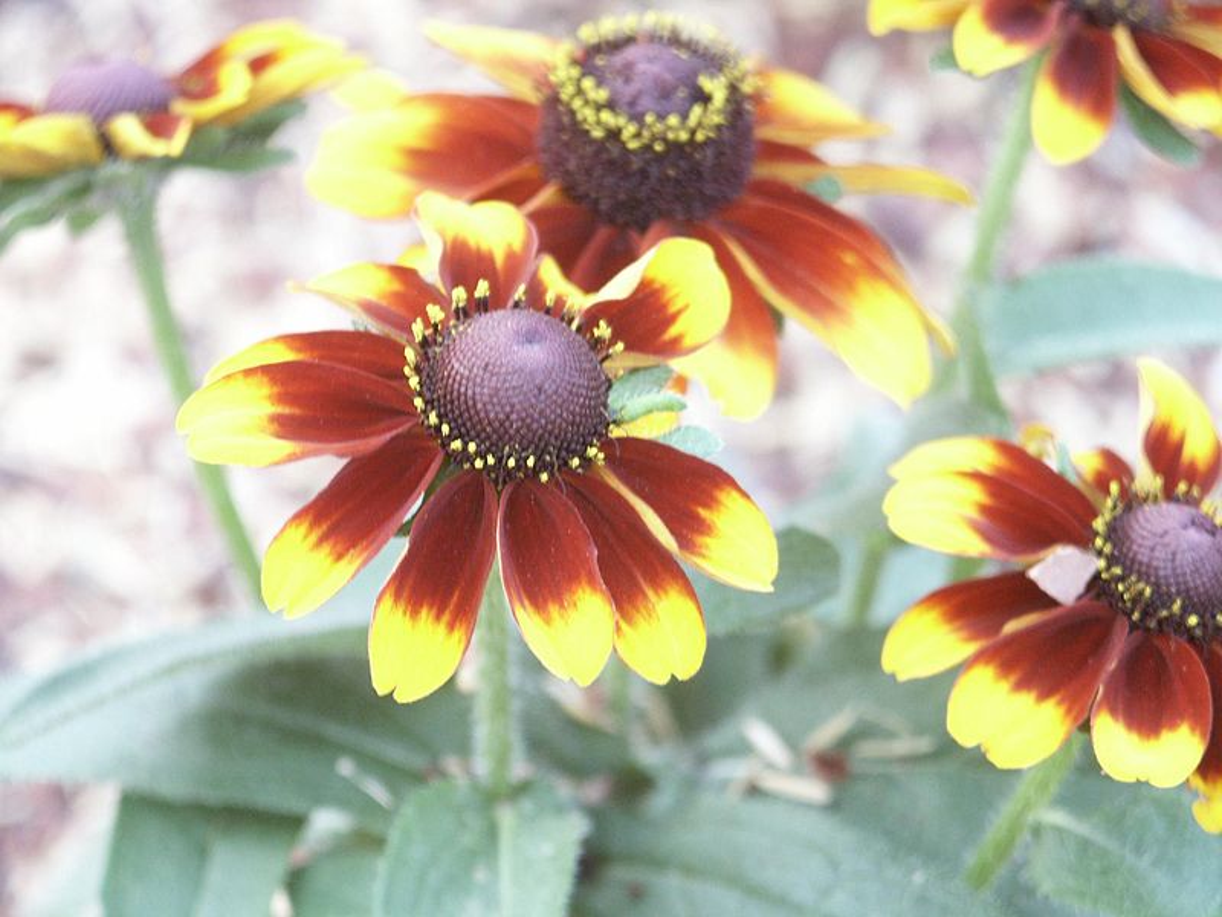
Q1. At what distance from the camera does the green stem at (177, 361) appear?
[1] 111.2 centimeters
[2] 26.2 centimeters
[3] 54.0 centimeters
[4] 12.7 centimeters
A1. [2]

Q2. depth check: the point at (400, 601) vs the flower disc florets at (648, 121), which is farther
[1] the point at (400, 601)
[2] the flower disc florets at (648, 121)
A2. [2]

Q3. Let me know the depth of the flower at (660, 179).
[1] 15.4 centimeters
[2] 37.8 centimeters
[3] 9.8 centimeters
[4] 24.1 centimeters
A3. [4]

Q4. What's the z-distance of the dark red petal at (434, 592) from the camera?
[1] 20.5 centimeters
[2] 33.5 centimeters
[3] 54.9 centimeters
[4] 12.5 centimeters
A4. [1]

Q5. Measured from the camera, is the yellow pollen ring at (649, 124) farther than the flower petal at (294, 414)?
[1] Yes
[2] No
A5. [1]

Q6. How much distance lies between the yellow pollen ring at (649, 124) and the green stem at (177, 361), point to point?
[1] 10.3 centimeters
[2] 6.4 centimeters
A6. [2]

